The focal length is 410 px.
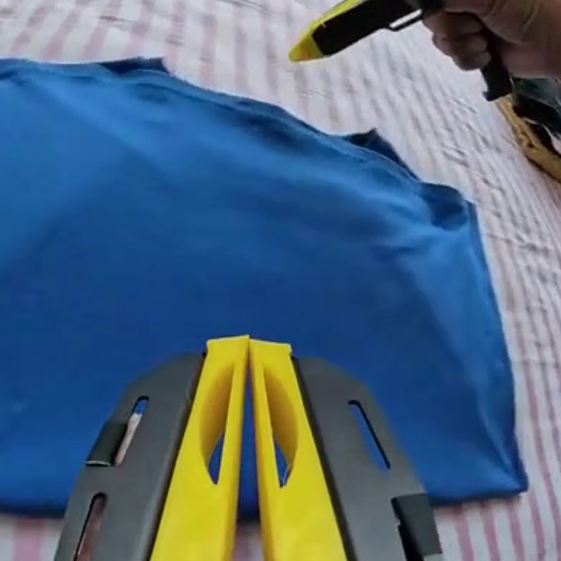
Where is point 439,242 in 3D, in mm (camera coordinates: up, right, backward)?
(42, 166, -413)

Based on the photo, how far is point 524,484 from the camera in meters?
0.323

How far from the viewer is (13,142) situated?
0.820 feet

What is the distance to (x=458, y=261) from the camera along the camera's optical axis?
1.337 ft

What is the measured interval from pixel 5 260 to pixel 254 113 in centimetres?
25.3

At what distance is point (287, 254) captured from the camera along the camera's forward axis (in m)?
0.309

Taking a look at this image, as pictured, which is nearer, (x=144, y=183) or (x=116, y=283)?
(x=116, y=283)

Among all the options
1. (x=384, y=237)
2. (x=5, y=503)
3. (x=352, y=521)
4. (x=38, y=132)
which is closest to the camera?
(x=352, y=521)

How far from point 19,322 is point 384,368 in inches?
10.00

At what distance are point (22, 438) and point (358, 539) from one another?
0.629 feet

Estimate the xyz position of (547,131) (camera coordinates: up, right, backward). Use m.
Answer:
(0.313, 0.534, -0.707)

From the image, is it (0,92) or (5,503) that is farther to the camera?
(0,92)

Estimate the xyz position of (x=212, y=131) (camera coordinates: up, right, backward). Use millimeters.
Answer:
(129, -56, -339)

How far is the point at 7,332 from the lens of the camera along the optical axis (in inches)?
7.74

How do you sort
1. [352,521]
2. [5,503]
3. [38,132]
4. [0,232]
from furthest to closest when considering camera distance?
[38,132] → [0,232] → [5,503] → [352,521]

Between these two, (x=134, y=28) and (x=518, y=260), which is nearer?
(x=134, y=28)

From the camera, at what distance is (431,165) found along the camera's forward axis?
51.9 centimetres

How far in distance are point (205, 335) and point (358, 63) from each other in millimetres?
521

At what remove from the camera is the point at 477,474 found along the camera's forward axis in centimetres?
29.9

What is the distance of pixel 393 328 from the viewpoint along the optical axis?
0.323 meters

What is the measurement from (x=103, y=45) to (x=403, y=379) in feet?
1.376

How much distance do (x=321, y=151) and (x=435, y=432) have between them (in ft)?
0.897

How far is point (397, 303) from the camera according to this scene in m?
0.337
